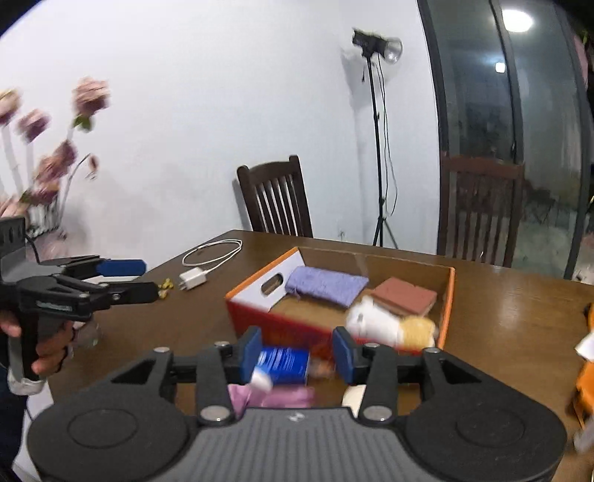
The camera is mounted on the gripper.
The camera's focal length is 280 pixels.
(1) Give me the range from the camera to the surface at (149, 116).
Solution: approximately 25.7in
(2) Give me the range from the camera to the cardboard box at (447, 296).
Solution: approximately 14.0in
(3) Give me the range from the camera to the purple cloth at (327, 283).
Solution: approximately 19.7in
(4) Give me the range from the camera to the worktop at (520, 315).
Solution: approximately 14.6in
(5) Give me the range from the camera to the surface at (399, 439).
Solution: approximately 1.8in
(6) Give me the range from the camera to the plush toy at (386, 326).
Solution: approximately 12.1in
